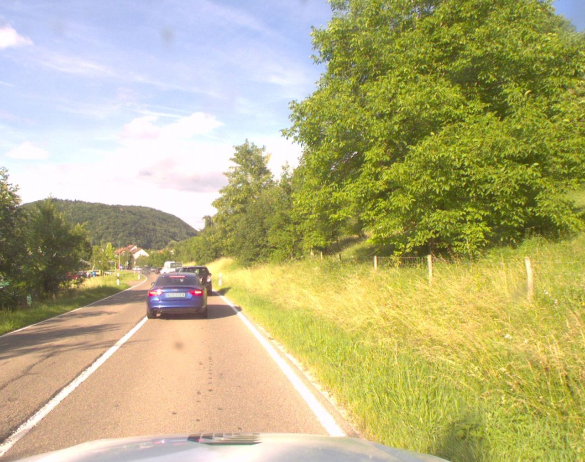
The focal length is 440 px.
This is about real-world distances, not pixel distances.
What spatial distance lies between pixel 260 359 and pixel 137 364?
6.47ft

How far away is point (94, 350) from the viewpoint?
24.8 feet

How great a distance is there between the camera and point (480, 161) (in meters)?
14.2

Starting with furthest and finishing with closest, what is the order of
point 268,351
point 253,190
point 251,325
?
1. point 253,190
2. point 251,325
3. point 268,351

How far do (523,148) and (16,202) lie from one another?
58.7 ft

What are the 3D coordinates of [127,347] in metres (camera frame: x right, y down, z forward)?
(-3.20, 2.21, 7.97)

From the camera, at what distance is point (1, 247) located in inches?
577

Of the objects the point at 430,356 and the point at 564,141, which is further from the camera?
the point at 564,141

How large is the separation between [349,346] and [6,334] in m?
7.89

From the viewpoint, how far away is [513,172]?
13.5 metres

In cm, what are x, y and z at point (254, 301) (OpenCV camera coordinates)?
(-161, 276, 1721)

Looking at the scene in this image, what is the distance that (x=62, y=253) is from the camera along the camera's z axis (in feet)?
68.7

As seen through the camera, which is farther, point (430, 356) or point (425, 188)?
point (425, 188)

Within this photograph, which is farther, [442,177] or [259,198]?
[259,198]

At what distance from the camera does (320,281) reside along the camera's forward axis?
18.5 meters

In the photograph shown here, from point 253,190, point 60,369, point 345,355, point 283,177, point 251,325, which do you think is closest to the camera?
point 60,369

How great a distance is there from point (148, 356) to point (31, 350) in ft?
7.96

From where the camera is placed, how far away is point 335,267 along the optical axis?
20.4 m

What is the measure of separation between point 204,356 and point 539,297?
19.2ft

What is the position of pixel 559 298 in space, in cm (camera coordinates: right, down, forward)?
(422, 113, 799)

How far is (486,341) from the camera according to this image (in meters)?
5.83

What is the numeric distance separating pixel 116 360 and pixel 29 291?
15.3 m

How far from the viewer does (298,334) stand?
9.52 metres
